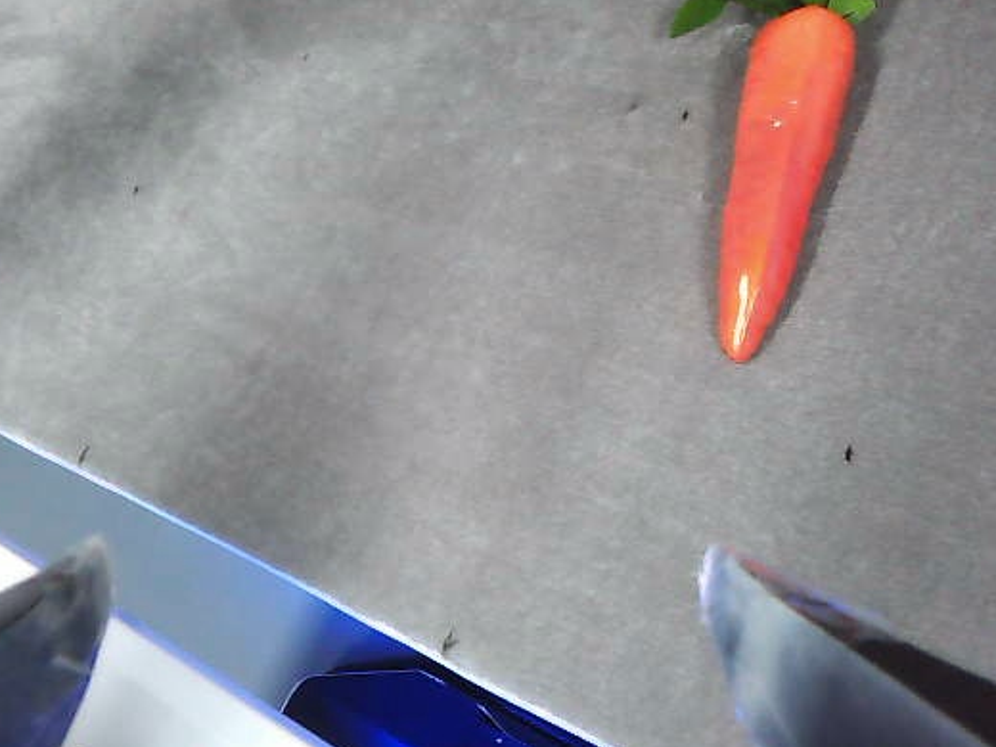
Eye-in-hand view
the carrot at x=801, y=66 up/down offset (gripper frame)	Up by 73 millimeters
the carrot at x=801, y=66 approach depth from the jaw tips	237 millimeters
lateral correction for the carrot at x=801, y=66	Right by 148 millimeters
